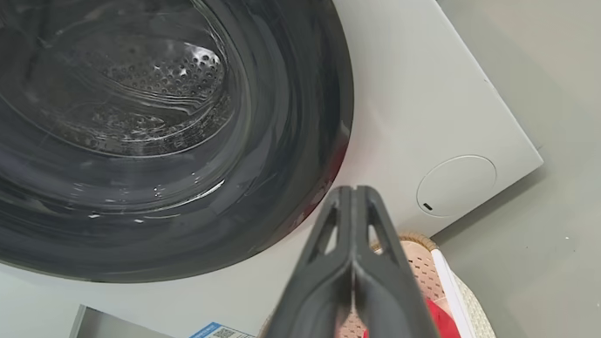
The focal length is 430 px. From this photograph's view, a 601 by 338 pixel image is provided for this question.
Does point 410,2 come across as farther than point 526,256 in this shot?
No

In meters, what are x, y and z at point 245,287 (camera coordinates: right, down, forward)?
(-0.078, 0.172, 0.632)

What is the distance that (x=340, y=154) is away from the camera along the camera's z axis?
493mm

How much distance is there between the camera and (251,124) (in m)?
0.491

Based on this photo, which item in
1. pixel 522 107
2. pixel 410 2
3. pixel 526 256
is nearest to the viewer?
pixel 410 2

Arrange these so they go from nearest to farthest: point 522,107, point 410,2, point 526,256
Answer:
point 410,2
point 526,256
point 522,107

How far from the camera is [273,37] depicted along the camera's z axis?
1.381ft

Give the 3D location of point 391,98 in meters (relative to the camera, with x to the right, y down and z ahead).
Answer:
(0.101, -0.078, 0.471)

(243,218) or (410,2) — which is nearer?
(410,2)

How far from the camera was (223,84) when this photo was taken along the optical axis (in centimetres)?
49.3

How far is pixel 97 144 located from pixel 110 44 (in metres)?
0.132

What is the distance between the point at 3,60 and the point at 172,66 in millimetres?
158

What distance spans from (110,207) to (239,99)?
219 millimetres

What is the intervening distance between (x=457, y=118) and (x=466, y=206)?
150mm

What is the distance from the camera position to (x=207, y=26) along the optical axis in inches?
17.70

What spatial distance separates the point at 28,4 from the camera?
440 millimetres

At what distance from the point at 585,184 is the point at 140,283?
0.609 metres

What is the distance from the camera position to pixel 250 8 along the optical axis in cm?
40.6

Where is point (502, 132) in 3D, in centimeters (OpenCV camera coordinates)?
(25.3, -4.6, 50.8)

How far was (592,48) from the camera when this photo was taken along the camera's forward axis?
2.141 ft

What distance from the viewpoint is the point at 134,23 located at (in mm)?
462

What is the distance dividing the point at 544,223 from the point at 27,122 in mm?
640
